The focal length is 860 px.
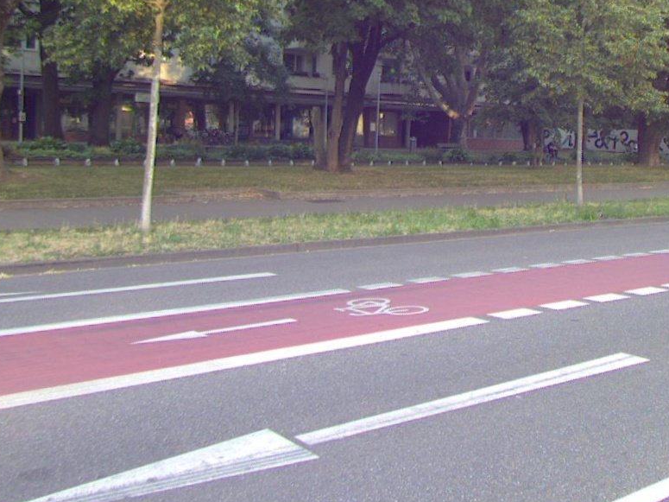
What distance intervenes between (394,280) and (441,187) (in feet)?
41.3

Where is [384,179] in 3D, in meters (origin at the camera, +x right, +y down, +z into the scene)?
(1.32, -1.82, 22.35)

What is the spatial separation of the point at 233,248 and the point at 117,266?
5.62 ft

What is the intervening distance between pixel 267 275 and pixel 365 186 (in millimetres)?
11392

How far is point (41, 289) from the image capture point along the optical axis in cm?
899

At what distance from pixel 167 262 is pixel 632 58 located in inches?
458

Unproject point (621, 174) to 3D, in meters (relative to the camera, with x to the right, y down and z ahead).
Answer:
(9.42, -2.39, 27.55)

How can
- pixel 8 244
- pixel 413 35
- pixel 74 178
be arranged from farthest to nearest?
pixel 413 35
pixel 74 178
pixel 8 244

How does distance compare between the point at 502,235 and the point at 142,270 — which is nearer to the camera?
the point at 142,270

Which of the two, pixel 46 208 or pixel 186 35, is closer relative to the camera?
pixel 186 35

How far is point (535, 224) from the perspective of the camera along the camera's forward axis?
50.8ft

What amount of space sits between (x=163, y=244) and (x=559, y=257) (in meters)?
5.29

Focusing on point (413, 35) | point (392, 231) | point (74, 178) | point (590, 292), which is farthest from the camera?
point (413, 35)

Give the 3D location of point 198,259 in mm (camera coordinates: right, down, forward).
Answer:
(-1760, 85, 11381)

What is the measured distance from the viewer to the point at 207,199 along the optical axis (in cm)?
1789

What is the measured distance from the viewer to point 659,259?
11.3 meters

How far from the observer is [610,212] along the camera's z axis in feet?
57.3

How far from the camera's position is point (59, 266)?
1050cm

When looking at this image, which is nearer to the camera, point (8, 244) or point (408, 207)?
point (8, 244)

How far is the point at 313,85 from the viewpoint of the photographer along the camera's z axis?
6202 centimetres

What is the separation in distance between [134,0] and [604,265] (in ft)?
23.8

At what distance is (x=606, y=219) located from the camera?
660 inches

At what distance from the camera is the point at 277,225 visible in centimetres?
1408
